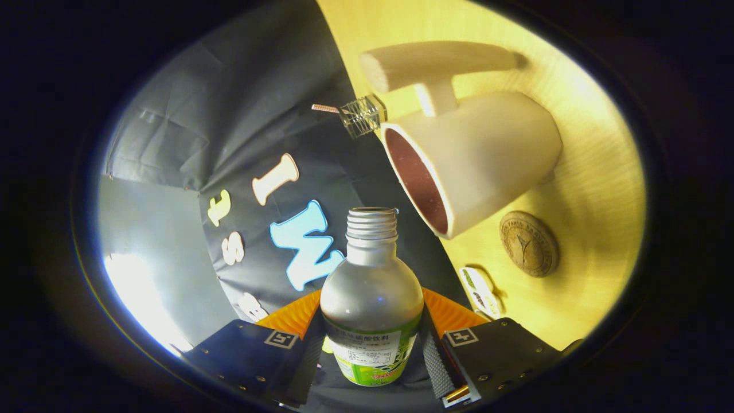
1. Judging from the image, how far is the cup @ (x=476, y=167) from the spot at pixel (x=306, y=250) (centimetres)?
72.6 centimetres
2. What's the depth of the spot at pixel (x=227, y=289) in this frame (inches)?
33.0 inches
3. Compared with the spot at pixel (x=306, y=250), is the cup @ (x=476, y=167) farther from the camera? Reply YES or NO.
NO
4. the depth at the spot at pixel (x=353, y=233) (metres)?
0.098 metres
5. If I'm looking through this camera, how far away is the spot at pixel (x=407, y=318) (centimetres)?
8.9 centimetres
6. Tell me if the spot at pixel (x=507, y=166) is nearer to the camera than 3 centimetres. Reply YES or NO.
NO
